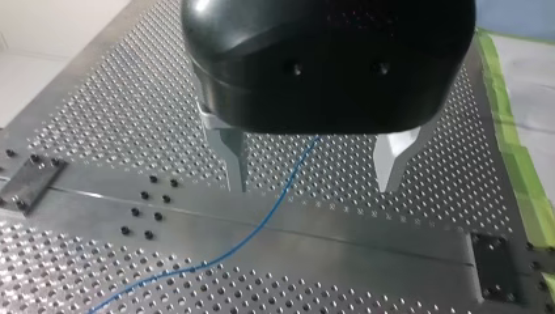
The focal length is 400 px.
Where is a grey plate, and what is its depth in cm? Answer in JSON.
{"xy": [33, 179], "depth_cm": 54.1}
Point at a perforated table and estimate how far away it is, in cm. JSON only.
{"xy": [131, 111], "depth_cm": 66.2}
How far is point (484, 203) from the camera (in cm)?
59.2
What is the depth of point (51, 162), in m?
0.563
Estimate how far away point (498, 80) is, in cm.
83.2
